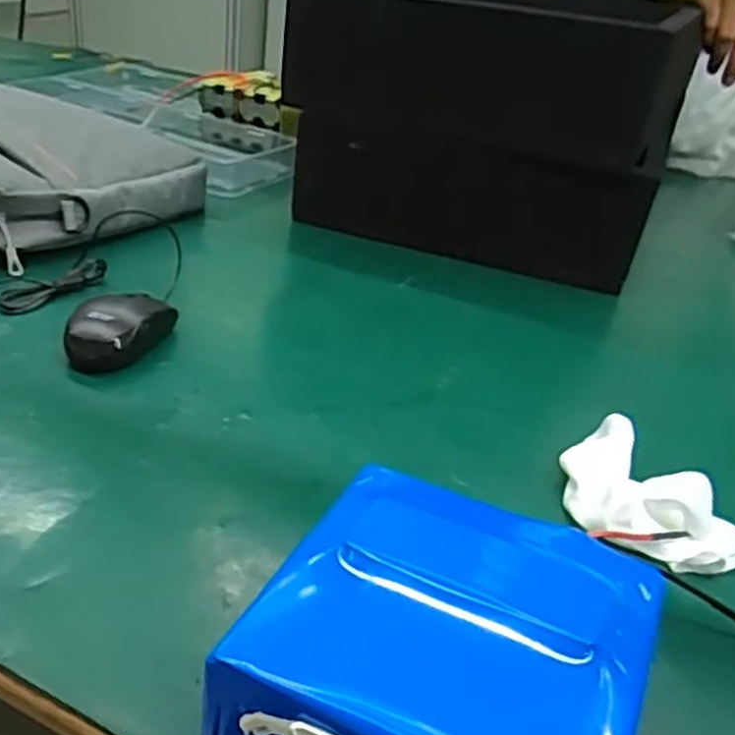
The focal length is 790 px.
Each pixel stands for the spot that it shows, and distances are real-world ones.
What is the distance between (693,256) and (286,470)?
2.165 ft

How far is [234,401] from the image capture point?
0.565 meters

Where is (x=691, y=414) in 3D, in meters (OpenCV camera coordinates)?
(0.248, 0.040, 0.653)

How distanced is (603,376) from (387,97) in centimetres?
35.1

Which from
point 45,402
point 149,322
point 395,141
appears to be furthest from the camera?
point 395,141

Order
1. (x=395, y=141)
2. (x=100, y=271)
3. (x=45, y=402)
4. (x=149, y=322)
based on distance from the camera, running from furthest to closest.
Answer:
(x=395, y=141)
(x=100, y=271)
(x=149, y=322)
(x=45, y=402)

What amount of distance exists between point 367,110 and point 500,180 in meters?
0.151

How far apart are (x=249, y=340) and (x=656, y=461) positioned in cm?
32.6

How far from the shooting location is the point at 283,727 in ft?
0.852

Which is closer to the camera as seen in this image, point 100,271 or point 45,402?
point 45,402

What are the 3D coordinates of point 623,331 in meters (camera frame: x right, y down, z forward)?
(0.232, -0.029, 0.781)

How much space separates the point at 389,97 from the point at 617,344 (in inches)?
12.74

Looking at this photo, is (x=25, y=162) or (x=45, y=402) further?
(x=25, y=162)

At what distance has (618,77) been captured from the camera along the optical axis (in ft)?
2.532

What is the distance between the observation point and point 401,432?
573 mm

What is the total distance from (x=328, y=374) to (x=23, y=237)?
335 millimetres

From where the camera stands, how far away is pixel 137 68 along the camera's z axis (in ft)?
4.845

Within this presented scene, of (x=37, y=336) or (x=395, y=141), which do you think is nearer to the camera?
(x=37, y=336)

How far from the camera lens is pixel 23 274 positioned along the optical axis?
693mm

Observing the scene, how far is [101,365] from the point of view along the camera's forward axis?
0.577 metres

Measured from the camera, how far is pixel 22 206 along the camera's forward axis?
720 millimetres

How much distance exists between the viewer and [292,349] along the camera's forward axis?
26.44 inches

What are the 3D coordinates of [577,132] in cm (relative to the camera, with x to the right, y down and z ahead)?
(19.0, -21.4, 80.6)
